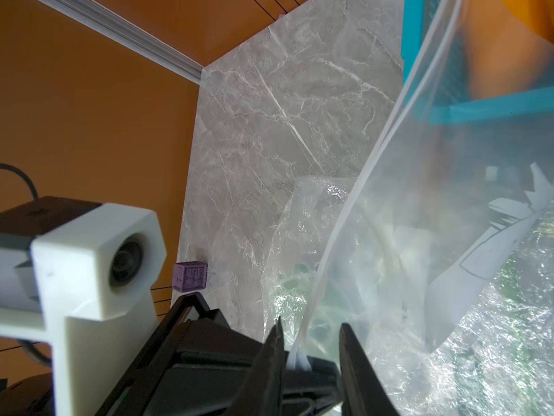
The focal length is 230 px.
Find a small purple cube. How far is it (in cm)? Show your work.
Location: (190, 272)
Edge pixels: (173, 276), (206, 276)
Apparent size = 206 - 173 = 33 px
Physical size: about 7.2 cm
Distance = focal length * physical size / apparent size = 230 * 7.2 / 33 = 50.2 cm
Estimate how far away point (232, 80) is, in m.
0.588
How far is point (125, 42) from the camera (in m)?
0.598
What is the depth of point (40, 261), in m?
0.071
